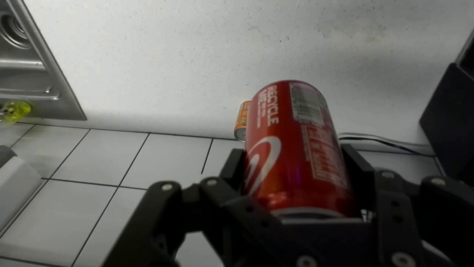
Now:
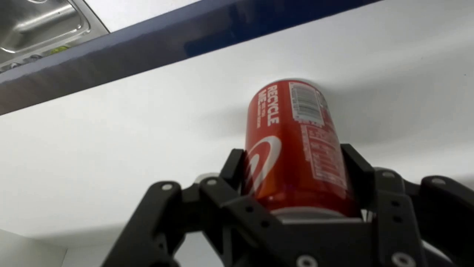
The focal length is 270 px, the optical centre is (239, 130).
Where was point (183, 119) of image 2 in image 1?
out of view
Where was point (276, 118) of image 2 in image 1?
moved
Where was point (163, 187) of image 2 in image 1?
on the gripper
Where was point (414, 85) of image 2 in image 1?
out of view
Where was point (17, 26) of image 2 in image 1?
out of view
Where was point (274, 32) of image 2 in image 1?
out of view
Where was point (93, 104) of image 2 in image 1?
out of view
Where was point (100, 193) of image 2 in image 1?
out of view
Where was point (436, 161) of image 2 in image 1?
out of view
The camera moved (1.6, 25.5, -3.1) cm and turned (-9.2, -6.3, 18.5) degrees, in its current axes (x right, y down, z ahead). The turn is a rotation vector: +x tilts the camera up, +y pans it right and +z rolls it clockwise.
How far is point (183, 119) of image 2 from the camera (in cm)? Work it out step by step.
Match in image 1: out of view, so can't triangulate
Depth: about 20.9 cm
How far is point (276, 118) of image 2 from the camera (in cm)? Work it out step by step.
Match in image 1: it moved, so can't triangulate
Depth: about 15.1 cm
